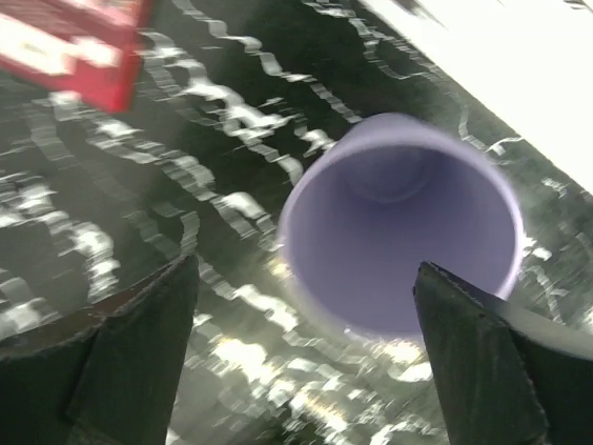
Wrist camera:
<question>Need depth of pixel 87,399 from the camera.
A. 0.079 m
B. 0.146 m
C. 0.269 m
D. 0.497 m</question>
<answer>A</answer>
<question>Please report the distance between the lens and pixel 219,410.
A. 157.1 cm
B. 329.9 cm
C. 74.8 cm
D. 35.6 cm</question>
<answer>D</answer>
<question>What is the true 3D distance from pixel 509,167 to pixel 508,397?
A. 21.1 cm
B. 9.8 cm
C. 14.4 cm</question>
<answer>A</answer>
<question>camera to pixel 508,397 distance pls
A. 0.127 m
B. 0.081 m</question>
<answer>B</answer>
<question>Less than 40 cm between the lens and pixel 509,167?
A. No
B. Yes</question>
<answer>B</answer>
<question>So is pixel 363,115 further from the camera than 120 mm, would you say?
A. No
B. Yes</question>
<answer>B</answer>
